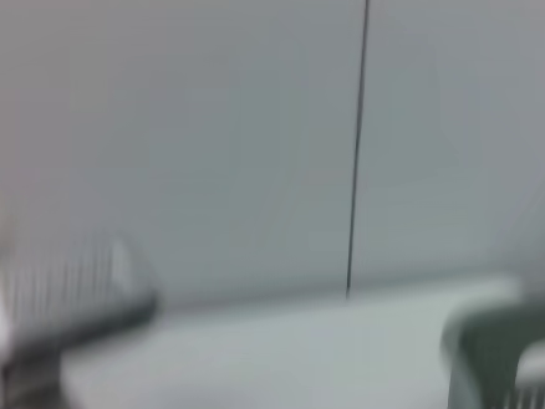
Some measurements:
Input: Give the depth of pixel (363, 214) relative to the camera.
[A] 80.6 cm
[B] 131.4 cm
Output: A
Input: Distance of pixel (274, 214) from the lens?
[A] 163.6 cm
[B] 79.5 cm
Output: B
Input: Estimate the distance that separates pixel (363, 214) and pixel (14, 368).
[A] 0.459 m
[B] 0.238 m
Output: A
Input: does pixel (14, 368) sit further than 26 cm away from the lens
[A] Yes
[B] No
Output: A
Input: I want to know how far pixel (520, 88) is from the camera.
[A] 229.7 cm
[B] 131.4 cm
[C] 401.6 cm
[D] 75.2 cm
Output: D
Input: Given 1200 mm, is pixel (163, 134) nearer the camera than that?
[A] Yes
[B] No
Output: A
